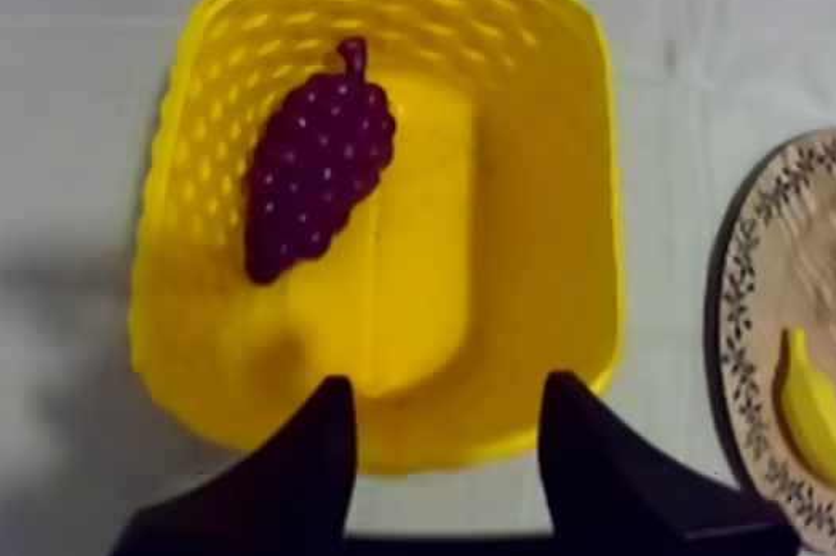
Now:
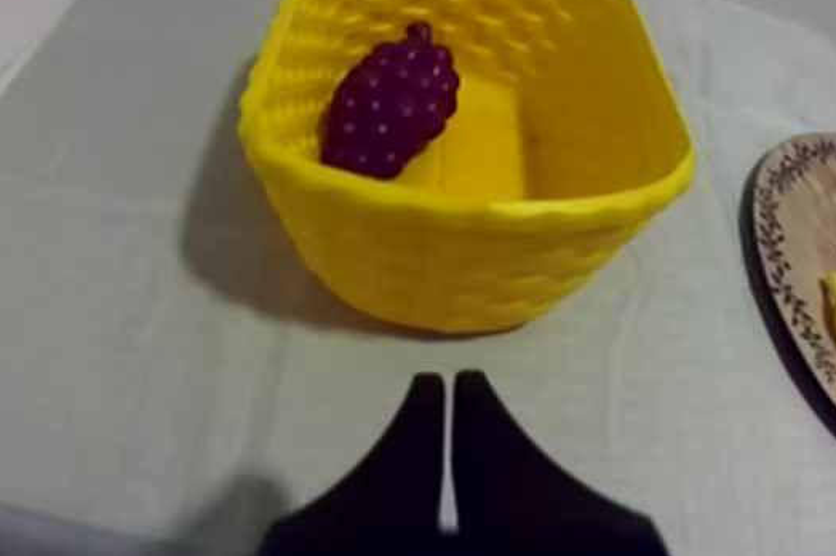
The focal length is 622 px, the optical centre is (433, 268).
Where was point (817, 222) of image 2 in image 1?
[800, 254]
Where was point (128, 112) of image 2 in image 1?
[55, 156]
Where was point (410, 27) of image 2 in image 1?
[341, 44]
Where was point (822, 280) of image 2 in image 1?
[786, 332]
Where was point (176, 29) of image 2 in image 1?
[94, 24]
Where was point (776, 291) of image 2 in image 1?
[725, 360]
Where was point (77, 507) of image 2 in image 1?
out of view
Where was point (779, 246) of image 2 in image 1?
[745, 300]
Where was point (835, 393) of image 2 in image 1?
[756, 471]
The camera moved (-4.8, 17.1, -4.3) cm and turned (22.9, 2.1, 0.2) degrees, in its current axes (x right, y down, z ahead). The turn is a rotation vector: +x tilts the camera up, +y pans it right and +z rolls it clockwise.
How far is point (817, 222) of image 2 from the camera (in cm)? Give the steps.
Same point in image 1: (800, 254)
Lens distortion: too large to triangulate
Estimated depth ≈ 39.9 cm
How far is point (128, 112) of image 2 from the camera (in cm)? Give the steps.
Same point in image 1: (55, 156)
Lens distortion: too large to triangulate
Estimated depth ≈ 37.5 cm
